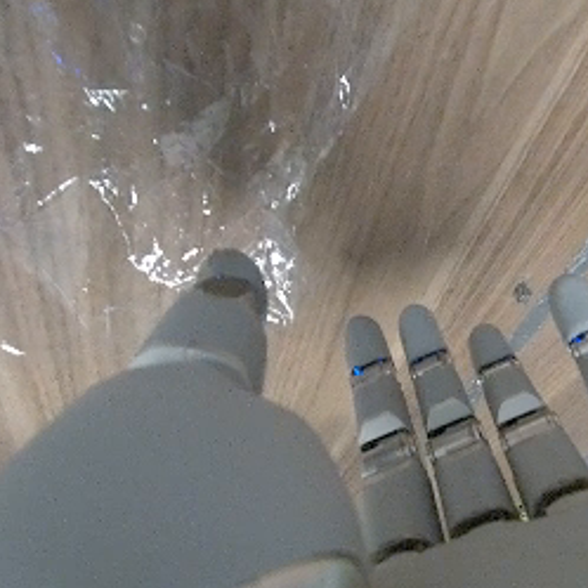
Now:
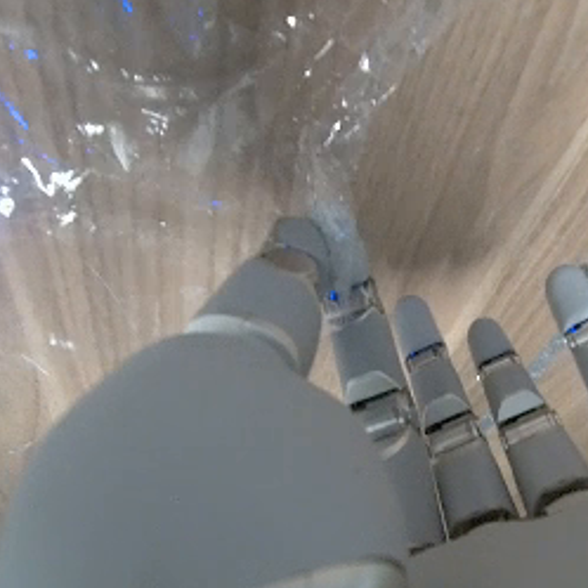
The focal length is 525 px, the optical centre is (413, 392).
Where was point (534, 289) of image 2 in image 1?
[476, 303]
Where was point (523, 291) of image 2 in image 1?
[466, 305]
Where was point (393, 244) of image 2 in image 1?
[335, 258]
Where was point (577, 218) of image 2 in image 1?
[511, 239]
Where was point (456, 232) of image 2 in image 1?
[396, 247]
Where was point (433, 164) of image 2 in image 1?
[368, 185]
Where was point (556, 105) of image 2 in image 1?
[480, 137]
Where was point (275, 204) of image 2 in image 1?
[218, 224]
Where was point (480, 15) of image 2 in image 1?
[402, 57]
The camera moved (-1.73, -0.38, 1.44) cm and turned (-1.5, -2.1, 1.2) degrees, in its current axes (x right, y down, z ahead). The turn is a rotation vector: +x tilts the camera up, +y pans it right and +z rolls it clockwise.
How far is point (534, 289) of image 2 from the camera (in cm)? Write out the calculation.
Match in image 1: (476, 303)
Lens distortion: small, but non-square pixels can throw off triangulation
Depth ≈ 25.8 cm
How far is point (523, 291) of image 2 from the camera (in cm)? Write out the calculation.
Match in image 1: (466, 305)
Lens distortion: small, but non-square pixels can throw off triangulation
Depth ≈ 25.7 cm
